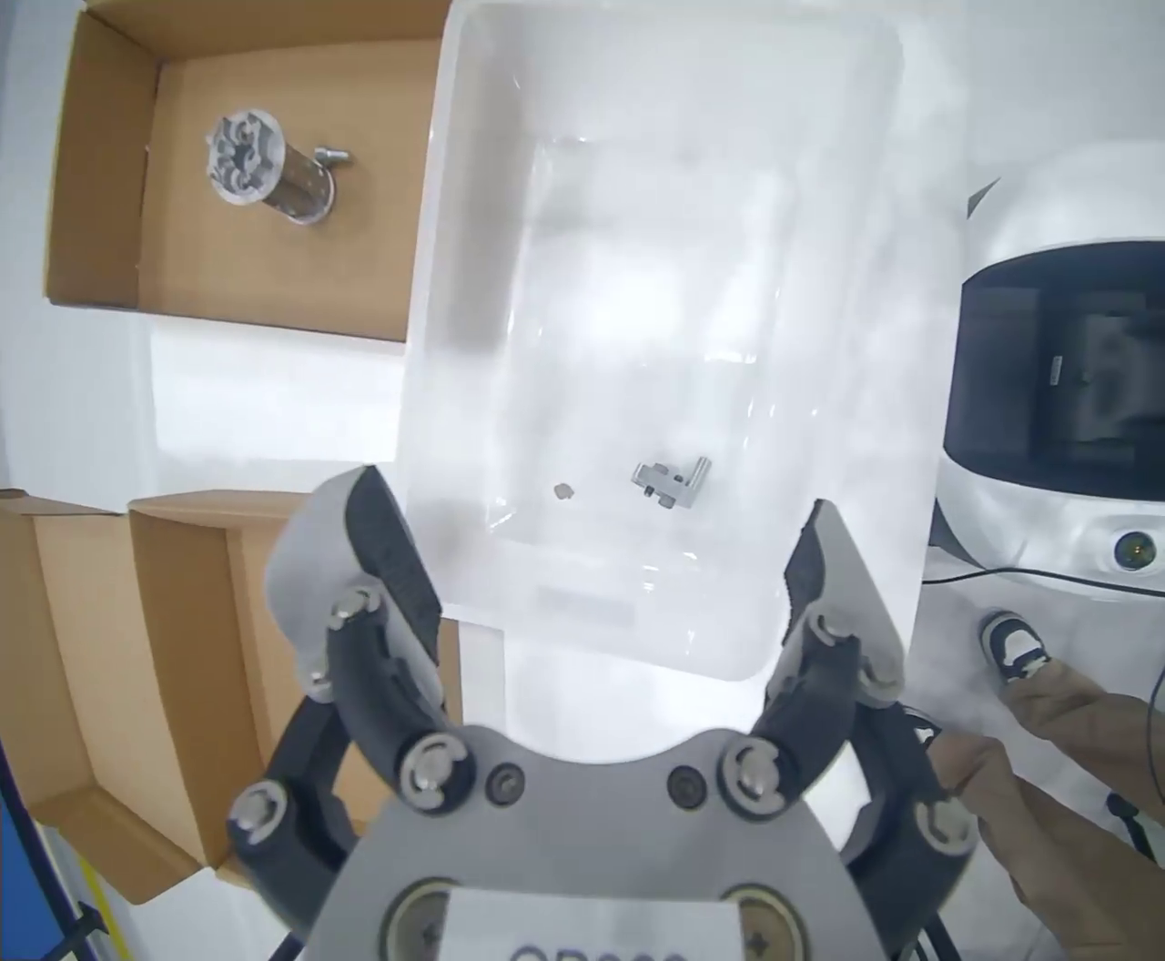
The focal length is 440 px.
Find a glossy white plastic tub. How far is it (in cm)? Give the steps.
Position in the image: (644, 205)
Edge pixels: (415, 269), (834, 356)
Size in pixels = sqrt((834 - 415)^2 + (356 - 269)^2) = 428 px
True size: about 24.3 cm
Depth = focal length * true size / size in pixels = 440 * 24.3 / 428 = 25.0 cm
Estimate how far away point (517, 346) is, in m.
0.29
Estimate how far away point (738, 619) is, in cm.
29.1
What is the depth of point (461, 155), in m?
0.21
